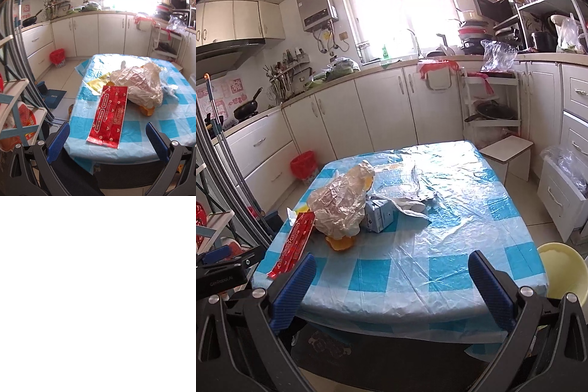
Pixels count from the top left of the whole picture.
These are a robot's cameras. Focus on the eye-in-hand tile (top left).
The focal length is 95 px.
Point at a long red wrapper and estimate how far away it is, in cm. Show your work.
Location: (109, 114)
Edges: (96, 112), (123, 118)
Apparent size = √((123 − 96)² + (118 − 112)²) = 28 px
Physical size ≈ 6.5 cm
Distance = focal length × physical size ÷ apparent size = 95 × 6.5 ÷ 28 = 22.1 cm
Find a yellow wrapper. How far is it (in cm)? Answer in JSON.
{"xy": [98, 82], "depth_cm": 32.1}
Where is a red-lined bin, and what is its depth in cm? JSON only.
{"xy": [57, 58], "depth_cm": 114.3}
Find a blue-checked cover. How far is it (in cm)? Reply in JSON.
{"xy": [138, 134], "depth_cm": 19.2}
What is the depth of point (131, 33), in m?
1.045
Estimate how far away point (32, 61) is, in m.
0.820
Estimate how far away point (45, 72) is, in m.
1.139
